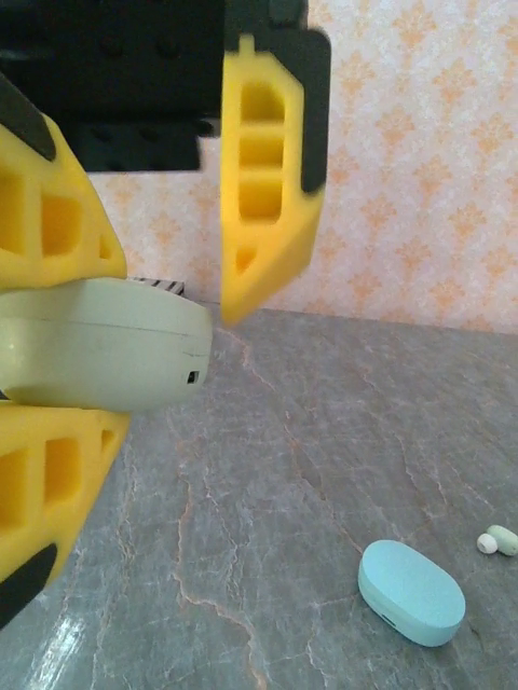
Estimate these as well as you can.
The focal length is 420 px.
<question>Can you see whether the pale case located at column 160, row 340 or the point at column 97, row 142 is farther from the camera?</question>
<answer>The point at column 97, row 142</answer>
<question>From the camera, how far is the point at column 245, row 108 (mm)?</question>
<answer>102 millimetres</answer>
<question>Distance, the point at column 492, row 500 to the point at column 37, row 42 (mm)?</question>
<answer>387 millimetres</answer>
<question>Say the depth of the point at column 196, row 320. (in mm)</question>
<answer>92 millimetres</answer>
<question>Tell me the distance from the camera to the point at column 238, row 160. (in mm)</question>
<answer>100 millimetres</answer>
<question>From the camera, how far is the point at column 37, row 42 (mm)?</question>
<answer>120 millimetres</answer>
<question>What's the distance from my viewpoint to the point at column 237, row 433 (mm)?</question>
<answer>386 millimetres</answer>
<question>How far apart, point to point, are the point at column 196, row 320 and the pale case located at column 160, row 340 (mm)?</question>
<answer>13 millimetres</answer>
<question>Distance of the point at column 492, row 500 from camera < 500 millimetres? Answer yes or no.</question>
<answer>Yes</answer>
